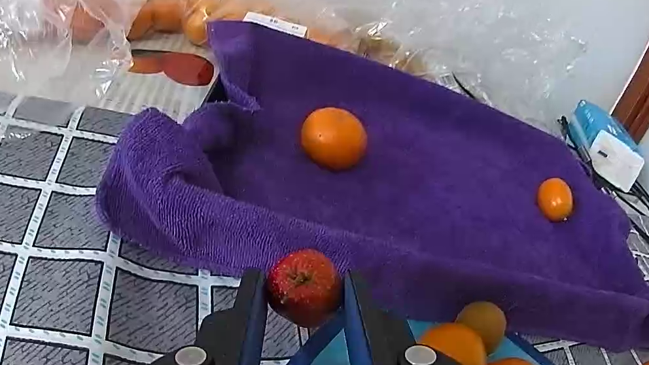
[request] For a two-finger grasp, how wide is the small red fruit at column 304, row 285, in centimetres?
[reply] 2.2 centimetres
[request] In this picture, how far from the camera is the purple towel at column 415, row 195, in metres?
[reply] 0.253 metres
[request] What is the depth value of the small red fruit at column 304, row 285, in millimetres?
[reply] 108 millimetres
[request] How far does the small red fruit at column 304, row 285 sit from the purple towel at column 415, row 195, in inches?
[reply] 6.4 inches
